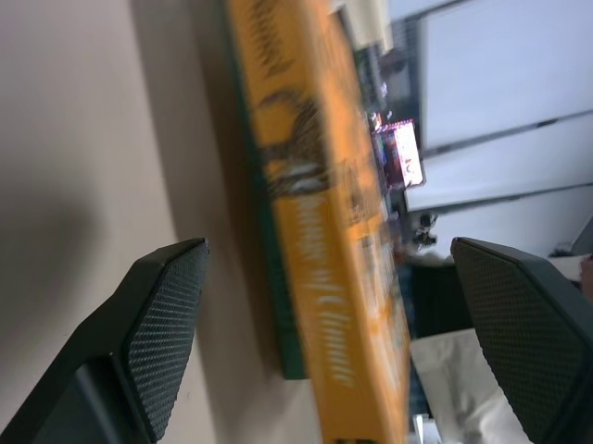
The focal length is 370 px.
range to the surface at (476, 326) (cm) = 9.1
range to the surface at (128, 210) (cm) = 12.4
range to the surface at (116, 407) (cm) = 6.0
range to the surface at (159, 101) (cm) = 15.6
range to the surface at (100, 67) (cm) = 12.6
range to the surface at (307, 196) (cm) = 14.3
